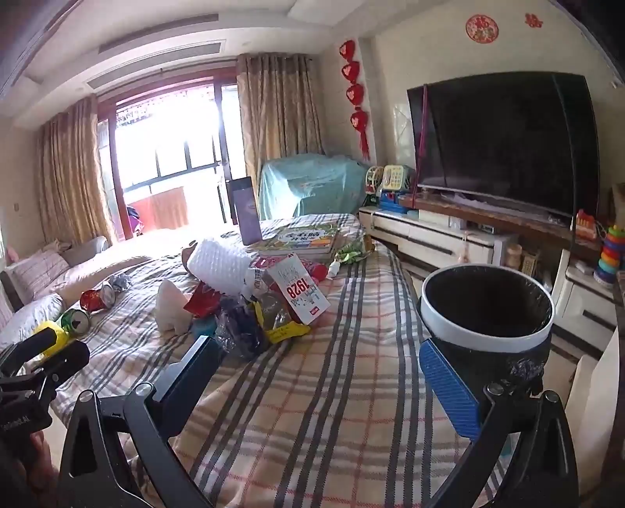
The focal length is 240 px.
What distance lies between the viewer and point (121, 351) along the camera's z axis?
0.26 meters

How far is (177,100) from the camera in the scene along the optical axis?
7.367 feet

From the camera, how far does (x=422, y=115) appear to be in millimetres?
1211

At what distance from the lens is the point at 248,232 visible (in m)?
0.67

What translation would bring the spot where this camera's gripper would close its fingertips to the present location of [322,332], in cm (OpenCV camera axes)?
(0.5, 4.2, 16.0)

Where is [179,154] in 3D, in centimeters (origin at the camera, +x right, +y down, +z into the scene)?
(-231.0, -189.8, 322.3)

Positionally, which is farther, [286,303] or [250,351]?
[286,303]

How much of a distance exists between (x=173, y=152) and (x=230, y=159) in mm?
1713

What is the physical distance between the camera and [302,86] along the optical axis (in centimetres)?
229.0

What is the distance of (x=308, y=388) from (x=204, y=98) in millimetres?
3777

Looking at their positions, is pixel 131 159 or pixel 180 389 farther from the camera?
pixel 131 159

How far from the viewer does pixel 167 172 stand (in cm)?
323.2

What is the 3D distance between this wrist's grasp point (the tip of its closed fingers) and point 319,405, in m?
0.11

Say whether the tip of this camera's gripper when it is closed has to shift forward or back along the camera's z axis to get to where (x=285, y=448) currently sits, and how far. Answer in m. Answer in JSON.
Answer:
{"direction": "forward", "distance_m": 0.024}

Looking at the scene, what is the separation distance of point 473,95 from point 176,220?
13.577ft

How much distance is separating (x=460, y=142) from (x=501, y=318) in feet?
4.10

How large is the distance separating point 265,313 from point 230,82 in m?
3.02

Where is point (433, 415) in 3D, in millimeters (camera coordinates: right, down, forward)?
(98, 124, 158)

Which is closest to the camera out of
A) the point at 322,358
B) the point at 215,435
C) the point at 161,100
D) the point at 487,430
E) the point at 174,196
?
the point at 487,430

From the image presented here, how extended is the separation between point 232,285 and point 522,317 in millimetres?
443

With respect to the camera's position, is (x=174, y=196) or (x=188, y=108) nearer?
(x=188, y=108)

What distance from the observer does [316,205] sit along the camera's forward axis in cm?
185.7

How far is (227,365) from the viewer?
251mm

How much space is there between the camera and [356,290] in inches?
14.37

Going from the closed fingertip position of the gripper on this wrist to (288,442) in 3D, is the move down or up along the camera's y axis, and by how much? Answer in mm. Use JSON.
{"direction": "down", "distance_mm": 106}

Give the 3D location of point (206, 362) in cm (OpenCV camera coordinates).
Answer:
(-4.8, 4.1, 9.0)

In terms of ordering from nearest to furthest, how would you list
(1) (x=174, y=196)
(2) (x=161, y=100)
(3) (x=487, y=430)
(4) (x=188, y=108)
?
(3) (x=487, y=430) → (2) (x=161, y=100) → (4) (x=188, y=108) → (1) (x=174, y=196)
